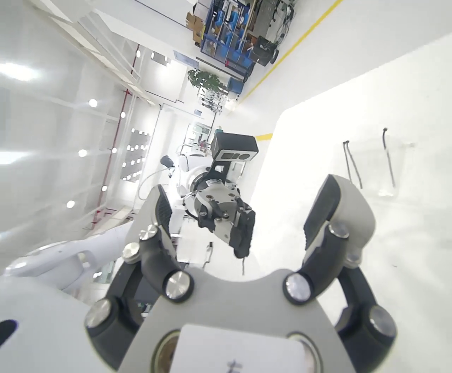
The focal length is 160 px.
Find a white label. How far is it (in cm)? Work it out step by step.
Position in the image: (203, 350)
Opposite edges: (176, 348), (303, 348)
Size in the image = 303 - 176 = 127 px
True size ≈ 3.6 cm
Depth = focal length * true size / size in the image = 160 * 3.6 / 127 = 4.5 cm
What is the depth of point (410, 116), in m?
0.263
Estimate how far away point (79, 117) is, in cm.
452.8
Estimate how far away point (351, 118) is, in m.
0.368
